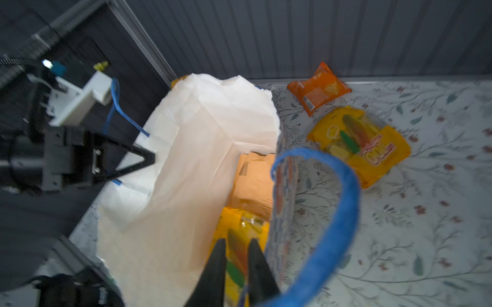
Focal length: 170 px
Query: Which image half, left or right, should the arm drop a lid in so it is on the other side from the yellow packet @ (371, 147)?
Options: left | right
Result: left
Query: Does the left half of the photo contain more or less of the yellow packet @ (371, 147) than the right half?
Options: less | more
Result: less
